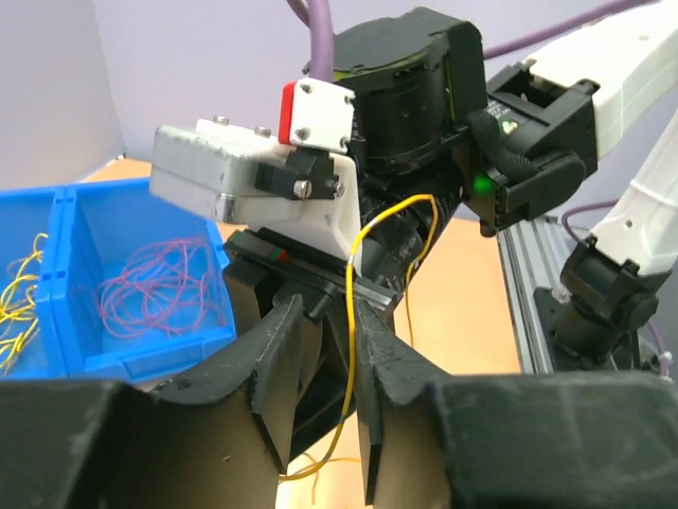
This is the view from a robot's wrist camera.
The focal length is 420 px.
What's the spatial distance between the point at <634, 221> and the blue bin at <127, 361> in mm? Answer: In the real scene, the point at <634, 221> and the blue bin at <127, 361> are separated by 480 millimeters, point to point.
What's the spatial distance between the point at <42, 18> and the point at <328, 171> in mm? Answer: In the real scene, the point at <42, 18> and the point at <328, 171> are separated by 683 millimeters, point to point.
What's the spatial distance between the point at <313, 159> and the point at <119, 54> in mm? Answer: In the real scene, the point at <313, 159> and the point at <119, 54> are separated by 754 millimeters, point to point.
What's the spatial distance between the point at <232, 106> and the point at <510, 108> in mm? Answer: In the real scene, the point at <232, 106> and the point at <510, 108> are separated by 591 millimeters, point to point.
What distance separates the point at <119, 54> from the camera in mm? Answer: The distance between the lens and the point at <119, 54> is 702 millimeters.
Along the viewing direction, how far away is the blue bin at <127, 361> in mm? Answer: By my estimate, the blue bin at <127, 361> is 369 millimeters from the camera.
